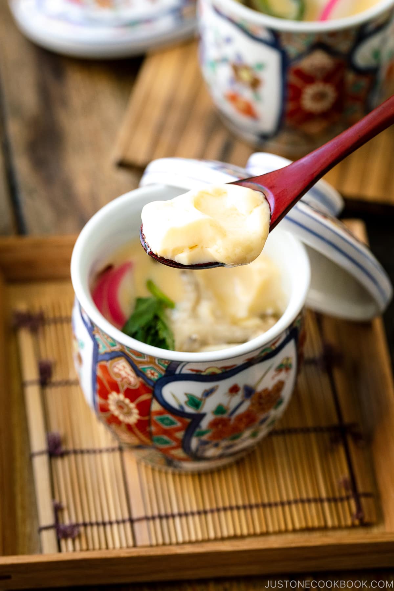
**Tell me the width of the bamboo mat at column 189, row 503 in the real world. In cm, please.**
11.8 cm

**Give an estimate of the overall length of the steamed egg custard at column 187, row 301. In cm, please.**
6.4 cm

